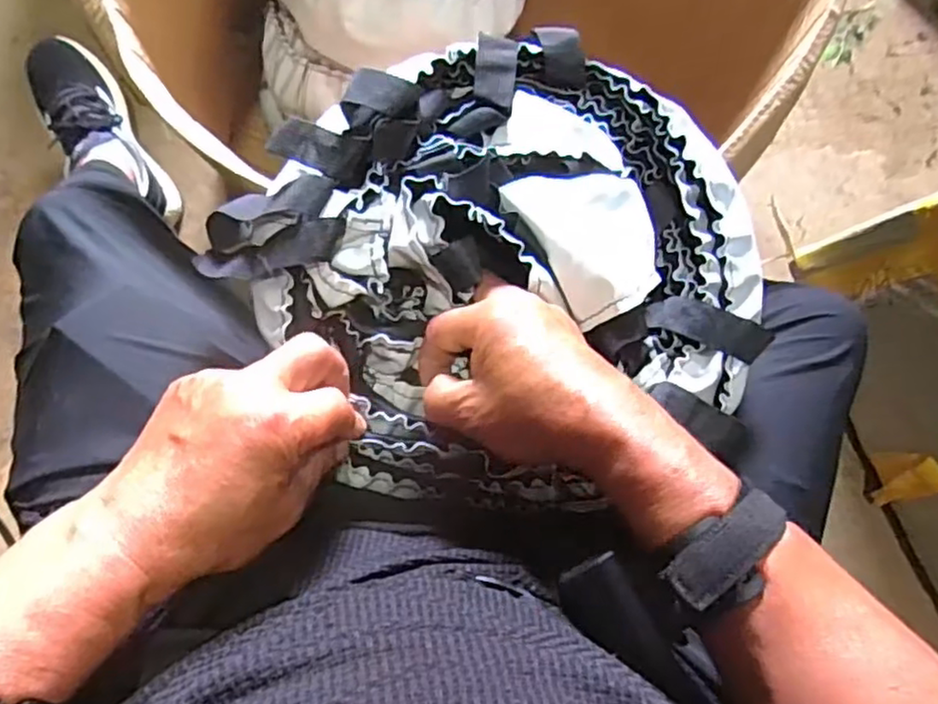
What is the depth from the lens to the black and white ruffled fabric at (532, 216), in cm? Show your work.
Edges: (196, 270), (763, 270)
Actual span across the line of sight: about 33.7 cm
Apparent span = 763 - 196 = 567 px
Focal length: about 670 px
Distance = focal length * actual span / apparent span = 670 * 33.7 / 567 = 39.8 cm
